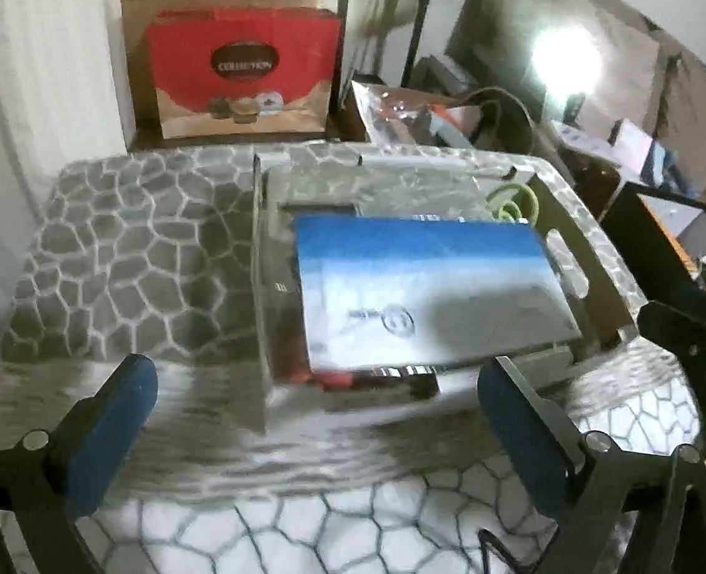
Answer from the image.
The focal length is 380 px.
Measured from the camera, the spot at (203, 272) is 267 millimetres away.
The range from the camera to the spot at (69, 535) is 40 millimetres.
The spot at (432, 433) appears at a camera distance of 225 millimetres.
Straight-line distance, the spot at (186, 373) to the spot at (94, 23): 472 millimetres.
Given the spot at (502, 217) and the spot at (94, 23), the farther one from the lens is the spot at (94, 23).
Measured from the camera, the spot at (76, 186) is 291 millimetres away.
